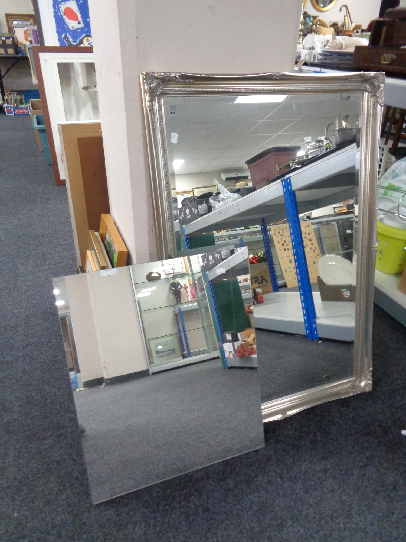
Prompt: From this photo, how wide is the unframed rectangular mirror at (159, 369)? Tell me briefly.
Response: I'd say 485 mm.

